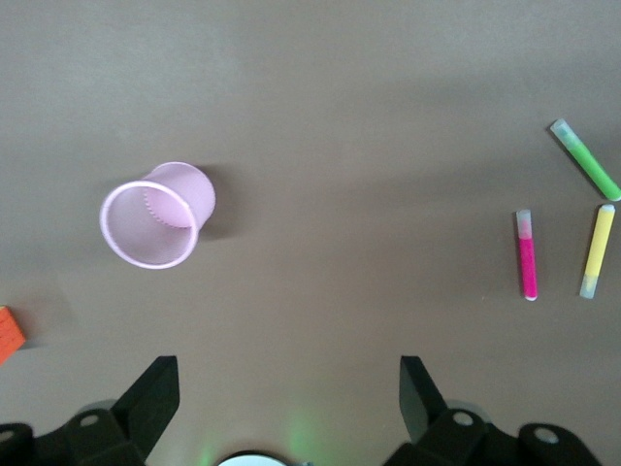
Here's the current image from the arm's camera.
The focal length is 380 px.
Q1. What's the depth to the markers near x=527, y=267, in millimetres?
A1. Around 489 mm.

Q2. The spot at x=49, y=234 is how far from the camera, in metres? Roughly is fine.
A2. It's 0.46 m away.

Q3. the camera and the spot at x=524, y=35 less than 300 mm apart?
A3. No.

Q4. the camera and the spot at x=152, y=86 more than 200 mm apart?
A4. Yes.

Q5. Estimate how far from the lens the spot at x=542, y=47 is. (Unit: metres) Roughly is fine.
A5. Estimated at 0.39 m.

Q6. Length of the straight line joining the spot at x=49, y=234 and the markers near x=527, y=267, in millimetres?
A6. Close to 607 mm.

